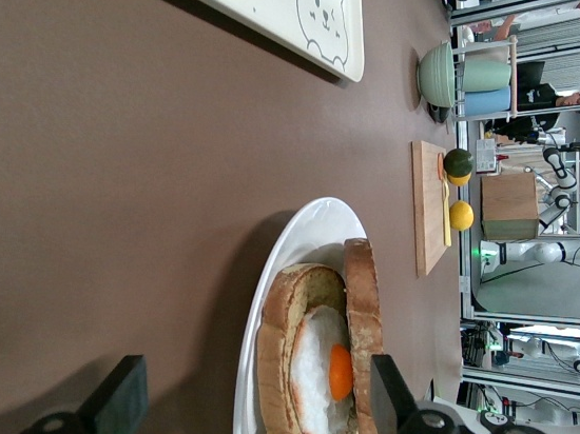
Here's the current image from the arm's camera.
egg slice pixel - (326, 376)
